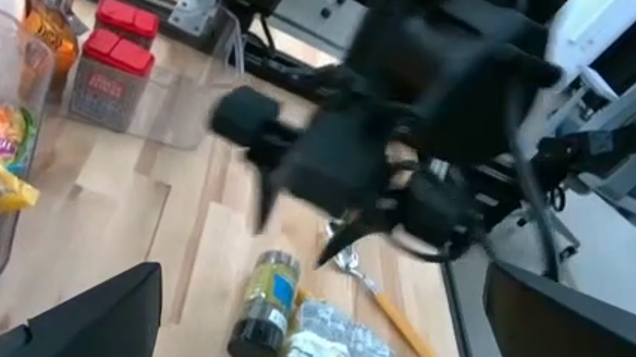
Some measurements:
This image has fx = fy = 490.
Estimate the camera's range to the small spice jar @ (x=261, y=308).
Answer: approximately 40.9cm
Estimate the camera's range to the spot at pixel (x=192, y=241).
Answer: approximately 47.3cm
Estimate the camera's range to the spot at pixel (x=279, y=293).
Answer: approximately 42.8cm
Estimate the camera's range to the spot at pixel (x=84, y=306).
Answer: approximately 7.7cm
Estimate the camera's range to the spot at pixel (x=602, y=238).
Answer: approximately 302.3cm
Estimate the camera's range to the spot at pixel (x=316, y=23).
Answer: approximately 319.0cm
